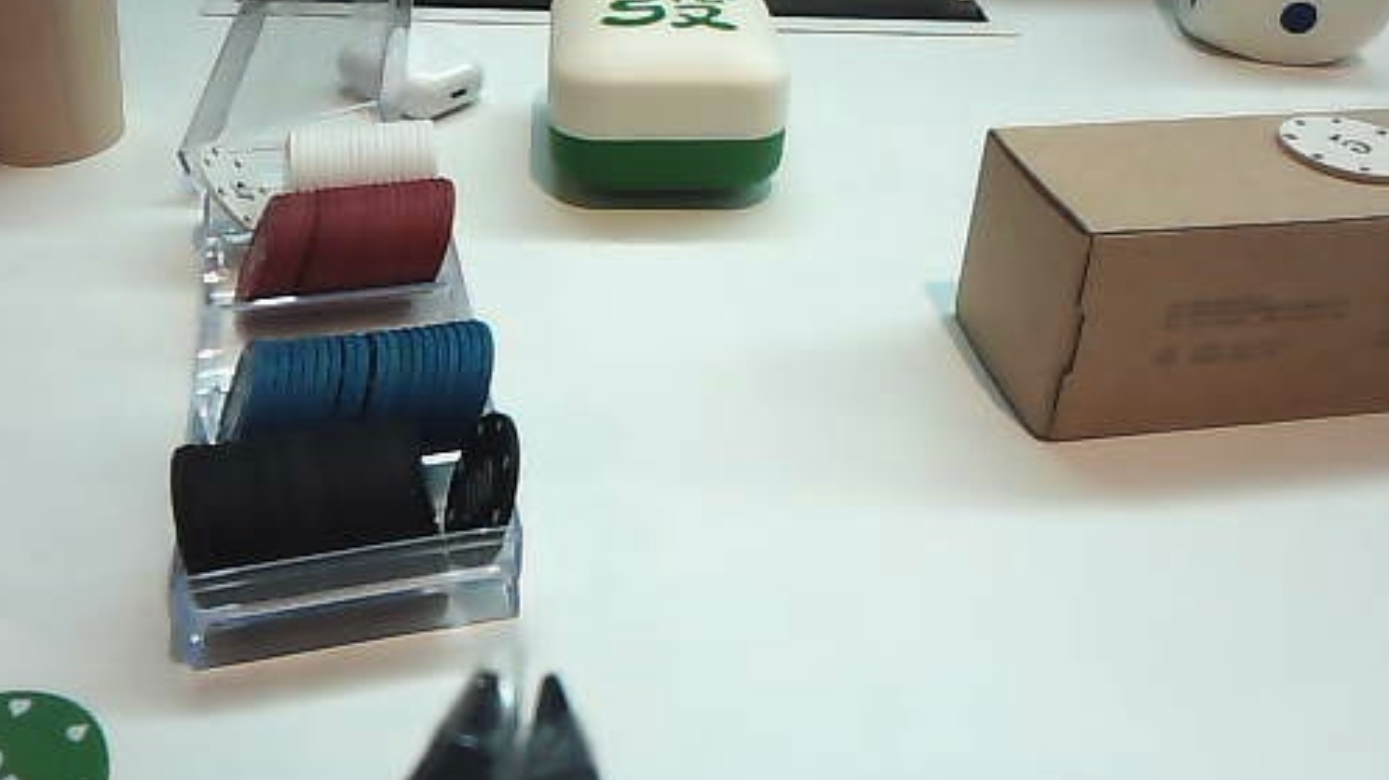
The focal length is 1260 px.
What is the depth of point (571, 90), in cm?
43.4
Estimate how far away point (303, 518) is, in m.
0.270
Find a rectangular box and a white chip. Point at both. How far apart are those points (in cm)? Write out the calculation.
Rectangular box: at (1166, 278), depth ~ 33.1 cm
White chip: at (1348, 146), depth ~ 36.2 cm
Offset across the image ~ 7.4 cm
Depth offset = 36.2 - 33.1 = 3.1 cm
Distance = sqrt(offset across the image**2 + depth offset**2) = sqrt(7.4**2 + 3.1**2) = 8.0 cm
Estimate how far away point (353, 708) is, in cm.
26.9
